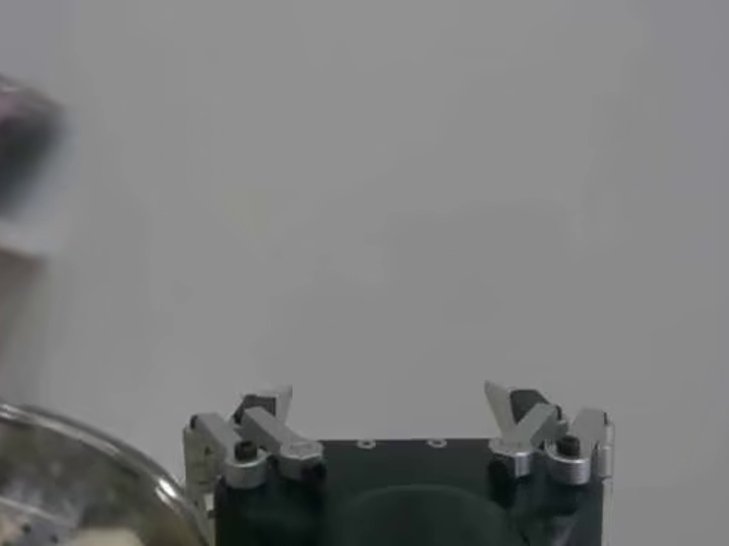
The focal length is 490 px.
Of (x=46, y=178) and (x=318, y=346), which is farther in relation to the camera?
(x=46, y=178)

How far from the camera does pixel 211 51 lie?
34.90 inches

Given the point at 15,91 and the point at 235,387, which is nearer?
the point at 235,387

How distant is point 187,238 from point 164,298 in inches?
3.83

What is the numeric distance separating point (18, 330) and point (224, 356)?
1.607ft

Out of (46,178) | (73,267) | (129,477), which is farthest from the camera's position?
(46,178)

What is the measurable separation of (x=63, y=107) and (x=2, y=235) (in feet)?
1.095

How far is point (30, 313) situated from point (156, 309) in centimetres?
32.1

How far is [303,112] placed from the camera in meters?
0.727

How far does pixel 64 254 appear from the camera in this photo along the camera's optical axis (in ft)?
2.890

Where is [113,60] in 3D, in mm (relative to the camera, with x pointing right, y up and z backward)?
(-525, 446, -1033)

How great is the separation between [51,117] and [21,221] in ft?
0.792

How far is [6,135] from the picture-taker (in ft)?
3.531

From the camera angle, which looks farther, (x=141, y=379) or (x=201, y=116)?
(x=201, y=116)

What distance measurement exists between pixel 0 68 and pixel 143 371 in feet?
3.211

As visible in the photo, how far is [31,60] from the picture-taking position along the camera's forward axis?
3.883 ft

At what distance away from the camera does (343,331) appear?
58.1 cm

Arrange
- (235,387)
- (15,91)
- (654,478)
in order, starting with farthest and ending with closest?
(15,91), (235,387), (654,478)

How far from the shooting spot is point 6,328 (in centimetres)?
88.7

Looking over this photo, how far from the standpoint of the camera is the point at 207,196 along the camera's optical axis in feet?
2.485

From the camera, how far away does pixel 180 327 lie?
0.691 m

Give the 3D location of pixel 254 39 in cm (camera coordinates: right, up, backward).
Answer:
(-18.7, 39.8, -84.1)

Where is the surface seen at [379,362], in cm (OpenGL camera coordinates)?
(1.7, -10.1, -55.6)
